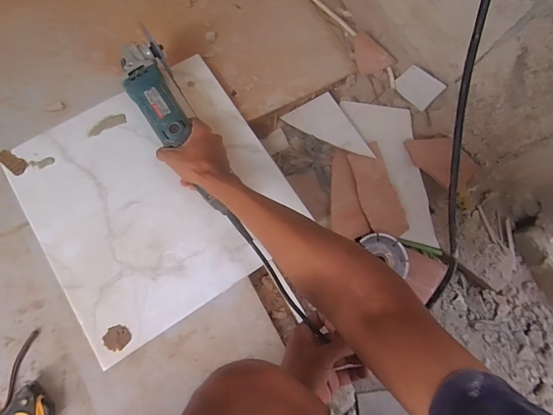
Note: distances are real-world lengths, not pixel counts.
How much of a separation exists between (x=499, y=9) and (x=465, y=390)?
521mm

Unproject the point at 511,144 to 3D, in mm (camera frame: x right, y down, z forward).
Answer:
(386, -108, 599)

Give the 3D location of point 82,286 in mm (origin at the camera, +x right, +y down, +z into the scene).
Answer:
(-308, 124, 526)

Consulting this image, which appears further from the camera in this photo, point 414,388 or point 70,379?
point 70,379

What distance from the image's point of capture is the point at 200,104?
613mm

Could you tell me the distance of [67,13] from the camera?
65.0cm

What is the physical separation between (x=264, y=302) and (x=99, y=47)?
1.936 feet

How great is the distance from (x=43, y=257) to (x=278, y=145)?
0.455m

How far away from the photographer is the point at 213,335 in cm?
55.3

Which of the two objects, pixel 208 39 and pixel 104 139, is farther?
pixel 208 39

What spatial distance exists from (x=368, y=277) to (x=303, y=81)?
475 millimetres

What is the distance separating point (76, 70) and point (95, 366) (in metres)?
0.528

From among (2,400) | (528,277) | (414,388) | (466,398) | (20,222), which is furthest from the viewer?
(528,277)

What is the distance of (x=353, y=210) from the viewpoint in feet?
2.137

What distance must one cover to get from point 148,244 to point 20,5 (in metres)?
0.576

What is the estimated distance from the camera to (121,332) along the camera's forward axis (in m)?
0.520

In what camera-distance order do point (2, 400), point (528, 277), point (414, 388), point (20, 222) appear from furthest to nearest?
1. point (528, 277)
2. point (20, 222)
3. point (2, 400)
4. point (414, 388)

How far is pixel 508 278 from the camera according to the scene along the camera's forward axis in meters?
0.632

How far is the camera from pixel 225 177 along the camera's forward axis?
0.476 m

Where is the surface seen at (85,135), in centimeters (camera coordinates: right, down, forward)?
(-33.9, -12.8, 57.2)

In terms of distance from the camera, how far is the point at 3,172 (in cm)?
54.8

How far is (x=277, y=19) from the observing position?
2.335ft

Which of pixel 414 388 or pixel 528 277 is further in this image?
pixel 528 277
